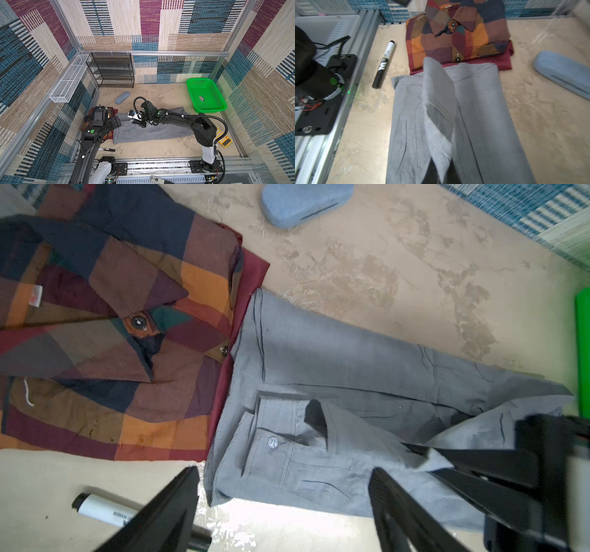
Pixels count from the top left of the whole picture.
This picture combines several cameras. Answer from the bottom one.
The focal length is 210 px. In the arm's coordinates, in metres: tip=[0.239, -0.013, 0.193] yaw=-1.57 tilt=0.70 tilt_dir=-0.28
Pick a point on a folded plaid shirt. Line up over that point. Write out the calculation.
Folded plaid shirt: at (111, 327)
Spot straight below the gripper: (250, 436)
Offset right in the image: about -0.138 m
Offset up in the image: about 0.102 m
Image right, in the arm's axes = (cos(yaw), sin(yaw)) = (cos(-1.57), sin(-1.57)) = (0.001, -1.000)
Image up, in the arm's axes = (-sin(yaw), cos(yaw)) = (1.000, 0.001)
Move = offset right * image right + offset up * image up = -0.138 * (0.001, -1.000) + 0.102 * (1.000, 0.001) = (0.102, 0.138) m
Target = tip + move = (0.239, -0.013) + (0.102, 0.138) = (0.341, 0.125) m
Distance to move = sqrt(0.102^2 + 0.138^2) = 0.172 m
Lined up to begin with (within 0.02 m)? 0.172 >= 0.02, so no
